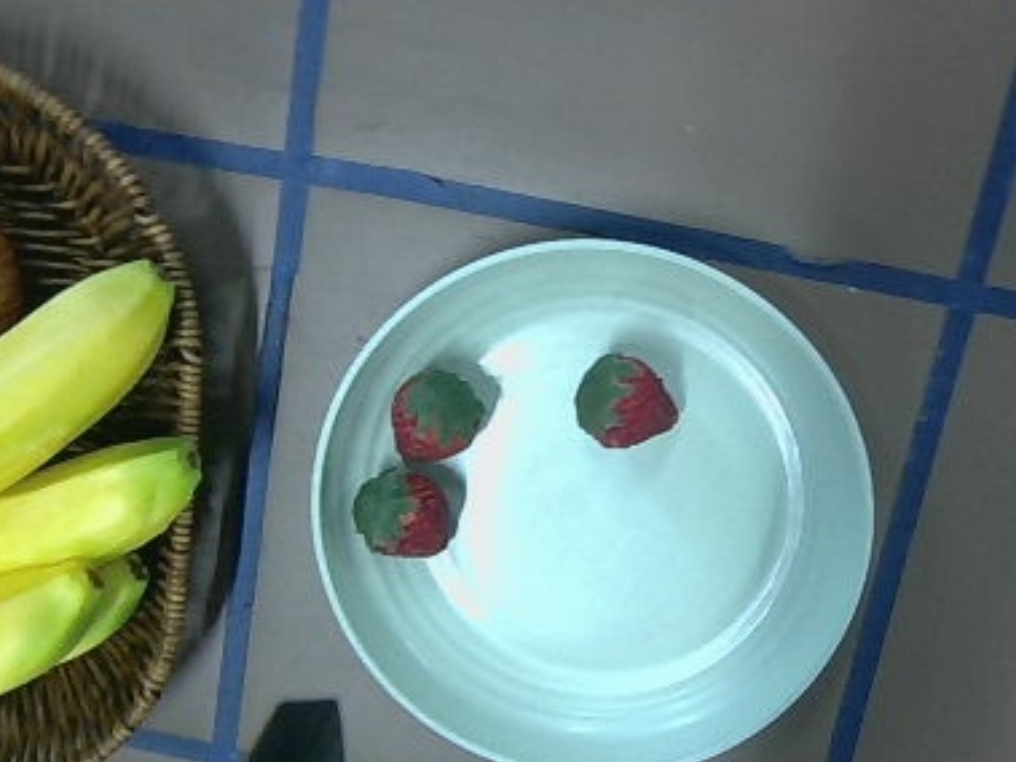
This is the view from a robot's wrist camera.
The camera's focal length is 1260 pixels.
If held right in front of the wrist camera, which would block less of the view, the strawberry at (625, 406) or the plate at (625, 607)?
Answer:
the strawberry
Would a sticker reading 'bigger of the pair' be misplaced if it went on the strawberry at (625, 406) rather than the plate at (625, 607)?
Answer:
yes
